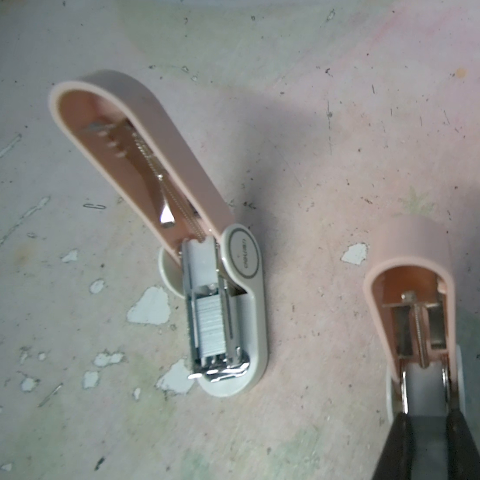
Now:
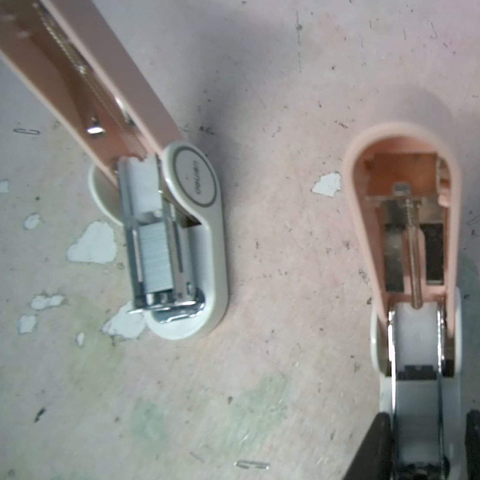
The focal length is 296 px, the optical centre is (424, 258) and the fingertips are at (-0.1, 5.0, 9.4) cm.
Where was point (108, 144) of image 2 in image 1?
[175, 230]
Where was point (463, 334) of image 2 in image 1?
[467, 389]
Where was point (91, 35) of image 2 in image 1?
[170, 150]
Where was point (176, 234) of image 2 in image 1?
[228, 304]
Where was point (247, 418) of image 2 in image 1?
[284, 468]
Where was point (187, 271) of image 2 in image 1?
[236, 337]
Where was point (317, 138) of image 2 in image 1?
[345, 212]
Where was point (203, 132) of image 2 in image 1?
[247, 207]
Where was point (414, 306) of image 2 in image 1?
[422, 366]
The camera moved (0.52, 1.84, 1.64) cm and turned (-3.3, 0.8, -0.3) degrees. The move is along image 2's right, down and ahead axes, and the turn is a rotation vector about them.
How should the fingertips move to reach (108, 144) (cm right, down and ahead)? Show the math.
Same point in image 1: (175, 230)
Lens distortion: small, but non-square pixels can throw off triangulation
Depth by eye ≈ 10.0 cm
Right of the camera ≈ -10.7 cm
Down from the camera ≈ -3.6 cm
Offset = (right, down, depth) − fingertips = (-10.7, -3.6, 10.0) − (-0.1, 5.0, 9.4) = (-10.6, -8.6, 0.6) cm
Between the fingers? no
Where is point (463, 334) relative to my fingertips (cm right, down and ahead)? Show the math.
Same point in image 1: (467, 389)
Lens distortion: small, but non-square pixels can throw off triangulation
Depth by eye ≈ 11.1 cm
Right of the camera ≈ 1.4 cm
Down from the camera ≈ 2.7 cm
Offset = (right, down, depth) − fingertips = (1.4, 2.7, 11.1) − (-0.1, 5.0, 9.4) = (1.5, -2.3, 1.7) cm
Between the fingers? no
